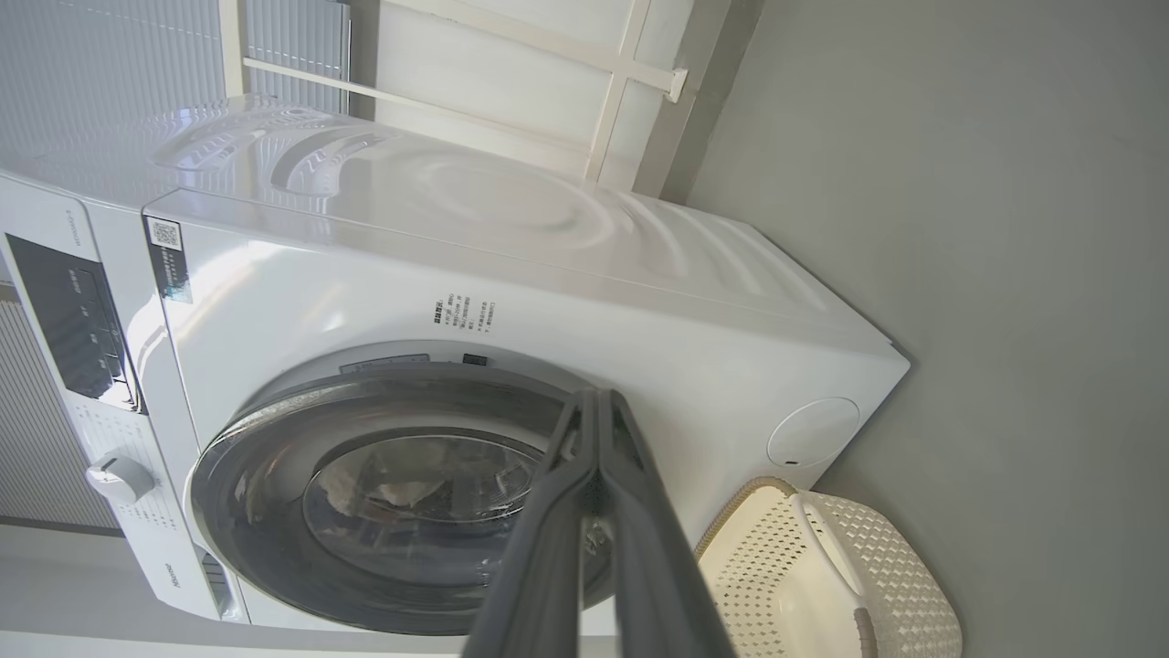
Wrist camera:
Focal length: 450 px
Input: Find the true width of the white dial near <120, 478>. Say it as you would aloud.
Output: five centimetres
Input: Which is farther away in this picture, the basket near <769, 556> or the washing machine near <334, 295>?
Output: the basket
Input: Estimate the camera's range to the white dial near <120, 478>. Say it as you would aloud.
Output: forty centimetres
Input: How much distance separates the camera from the white railing near <626, 69>? Say it as you would aloud.
Output: ninety-five centimetres
